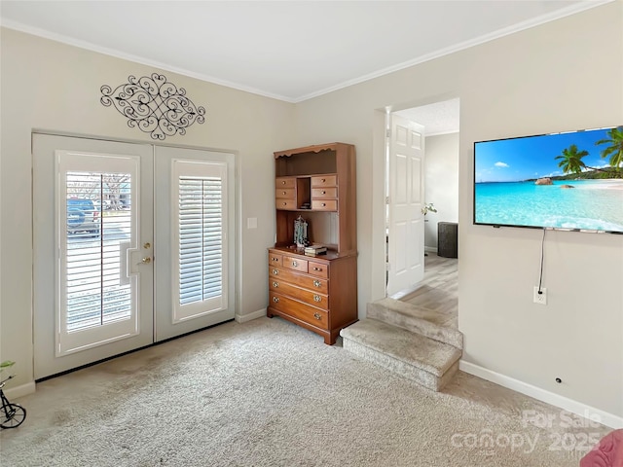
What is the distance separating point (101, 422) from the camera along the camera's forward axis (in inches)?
86.4

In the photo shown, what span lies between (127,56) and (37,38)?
2.01 ft

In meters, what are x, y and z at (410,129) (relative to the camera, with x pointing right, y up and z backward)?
(1.25, 1.32, -4.20)

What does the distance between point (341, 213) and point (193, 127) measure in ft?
5.75

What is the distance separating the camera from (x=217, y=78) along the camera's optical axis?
3.49 meters

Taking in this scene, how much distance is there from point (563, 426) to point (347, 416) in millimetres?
1393

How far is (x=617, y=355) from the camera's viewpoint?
6.93 feet

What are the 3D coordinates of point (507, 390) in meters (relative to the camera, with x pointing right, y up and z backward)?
(1.51, -1.21, -2.54)

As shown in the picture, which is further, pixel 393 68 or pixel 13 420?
pixel 393 68

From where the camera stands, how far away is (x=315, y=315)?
3486 millimetres

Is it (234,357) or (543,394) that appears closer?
(543,394)

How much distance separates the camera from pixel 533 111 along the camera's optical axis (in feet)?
7.82

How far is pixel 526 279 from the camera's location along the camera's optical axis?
247 centimetres

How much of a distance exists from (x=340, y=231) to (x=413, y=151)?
1671 mm

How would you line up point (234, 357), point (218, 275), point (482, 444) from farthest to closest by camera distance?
point (218, 275) > point (234, 357) > point (482, 444)

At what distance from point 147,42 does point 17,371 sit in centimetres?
275

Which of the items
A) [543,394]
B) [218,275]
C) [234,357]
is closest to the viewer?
[543,394]

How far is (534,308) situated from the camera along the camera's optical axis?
8.04ft

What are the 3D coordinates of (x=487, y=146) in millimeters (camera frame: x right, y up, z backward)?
(1351, 670, -2543)

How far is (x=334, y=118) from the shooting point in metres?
3.77

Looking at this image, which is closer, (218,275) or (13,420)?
(13,420)

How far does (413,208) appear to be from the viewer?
4.36 meters

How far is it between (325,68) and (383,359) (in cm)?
277
